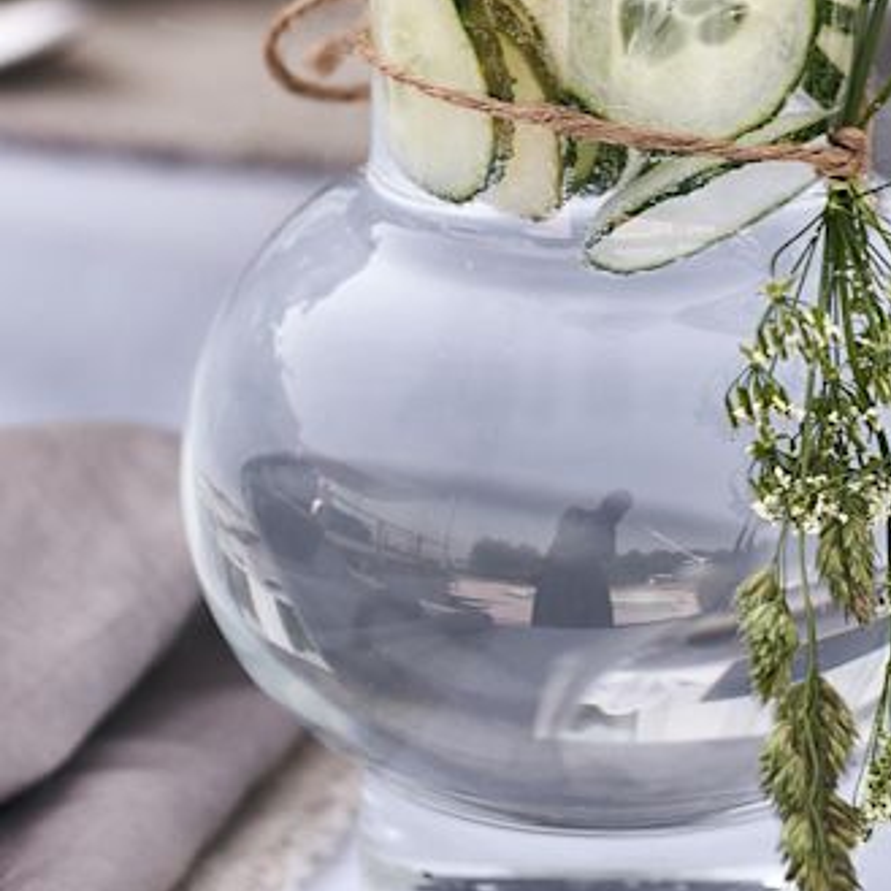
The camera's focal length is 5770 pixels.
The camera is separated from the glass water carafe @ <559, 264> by 89.0 centimetres.
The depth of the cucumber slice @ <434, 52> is 88.4 centimetres.
